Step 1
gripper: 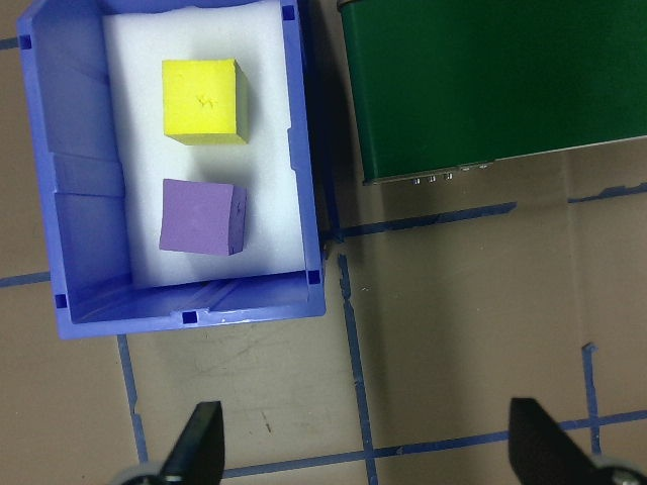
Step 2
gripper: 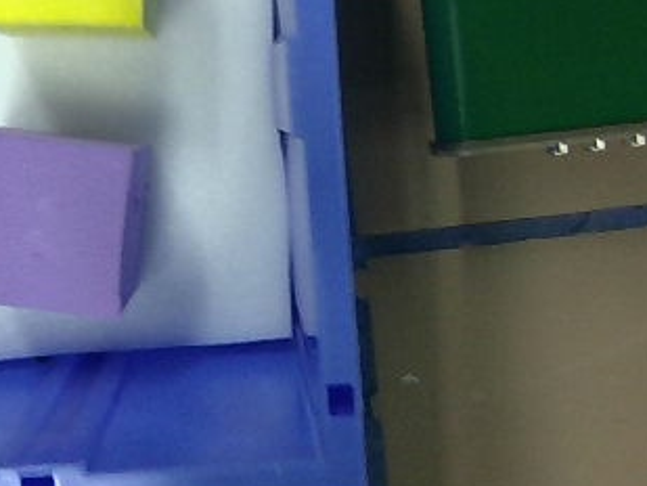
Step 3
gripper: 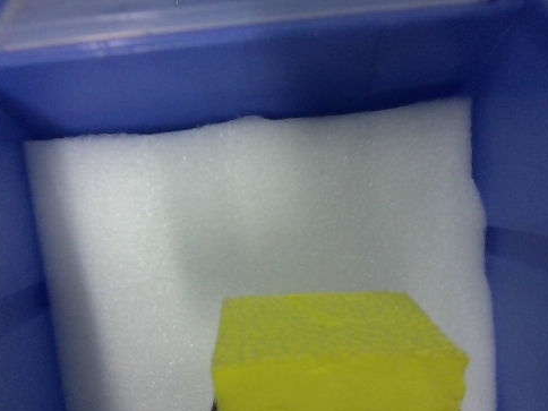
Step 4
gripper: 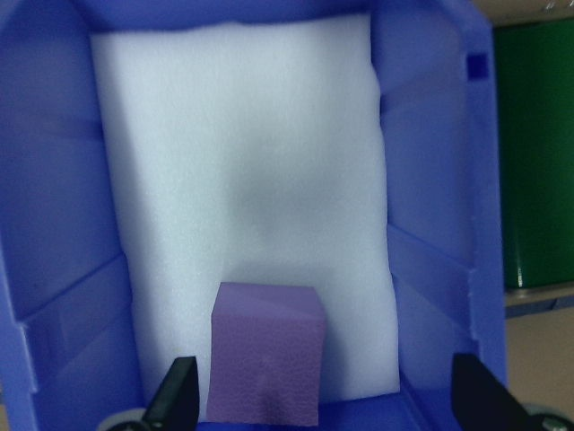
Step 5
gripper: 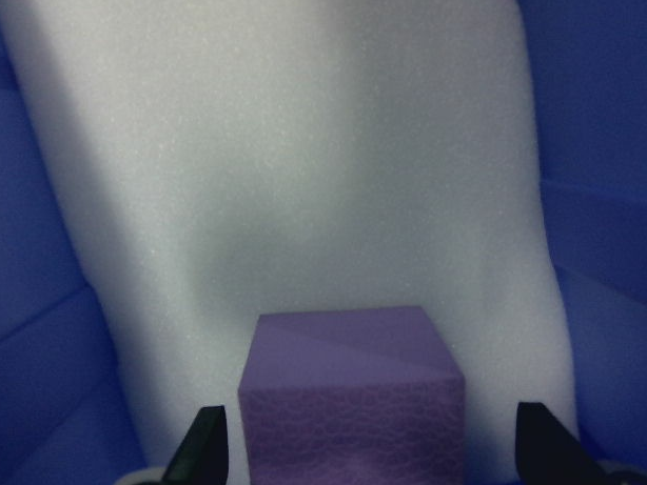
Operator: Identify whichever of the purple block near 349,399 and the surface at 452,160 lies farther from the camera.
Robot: the surface at 452,160
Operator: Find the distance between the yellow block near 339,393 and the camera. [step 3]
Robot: approximately 5.2 inches
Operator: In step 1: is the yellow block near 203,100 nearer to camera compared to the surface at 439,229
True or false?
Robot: true
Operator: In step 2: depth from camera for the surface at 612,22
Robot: approximately 14.1 inches
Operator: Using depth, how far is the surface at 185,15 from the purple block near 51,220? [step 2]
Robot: approximately 4.1 inches
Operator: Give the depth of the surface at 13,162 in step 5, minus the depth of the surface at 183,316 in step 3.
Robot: -1.7 inches
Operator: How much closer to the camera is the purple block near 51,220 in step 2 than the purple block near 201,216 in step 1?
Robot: 2.4 inches
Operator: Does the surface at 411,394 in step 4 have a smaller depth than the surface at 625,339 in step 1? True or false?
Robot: true
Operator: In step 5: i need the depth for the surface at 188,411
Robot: approximately 7.5 inches
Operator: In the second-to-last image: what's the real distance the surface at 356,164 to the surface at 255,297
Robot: approximately 4.1 inches
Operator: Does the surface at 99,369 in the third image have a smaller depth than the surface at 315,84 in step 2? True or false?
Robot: true
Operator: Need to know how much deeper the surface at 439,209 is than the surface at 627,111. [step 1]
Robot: approximately 3.2 inches
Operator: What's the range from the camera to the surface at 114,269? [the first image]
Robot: approximately 16.6 inches
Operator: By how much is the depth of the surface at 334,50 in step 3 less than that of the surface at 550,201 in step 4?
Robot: 2.4 inches
